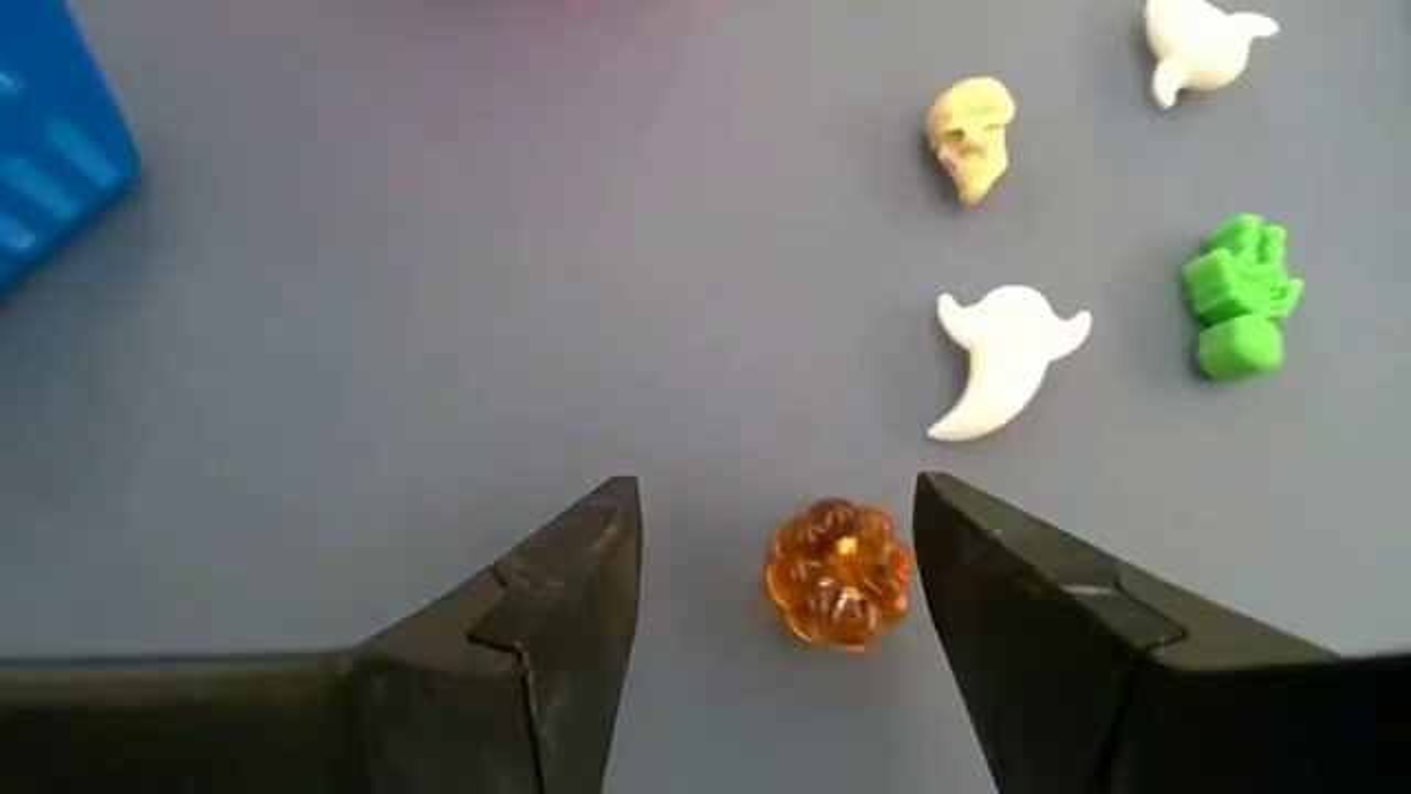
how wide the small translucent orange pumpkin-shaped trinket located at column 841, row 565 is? 2.2 centimetres.
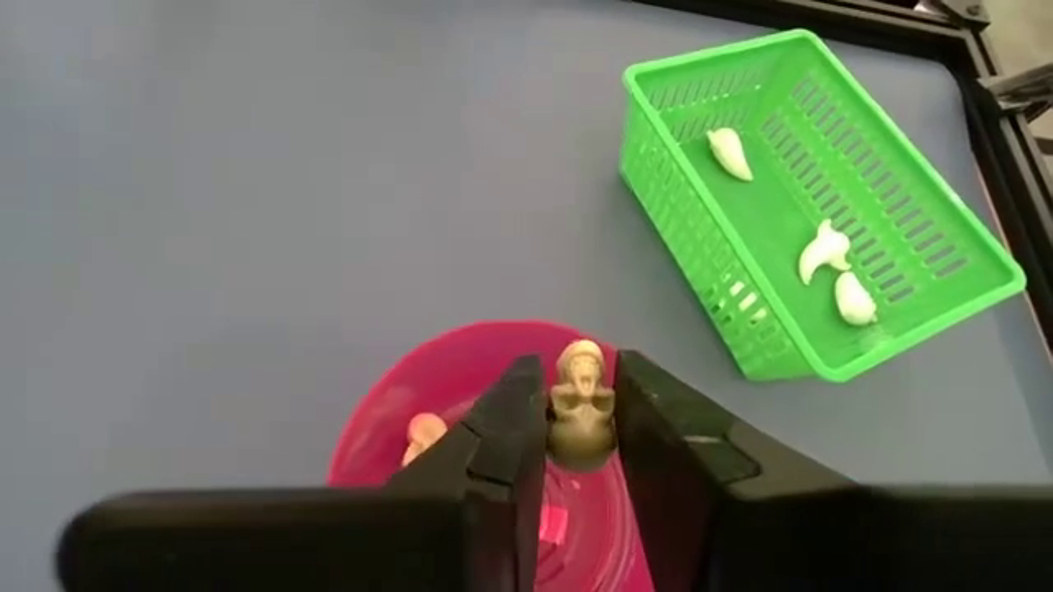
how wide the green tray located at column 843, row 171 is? 11.5 centimetres.
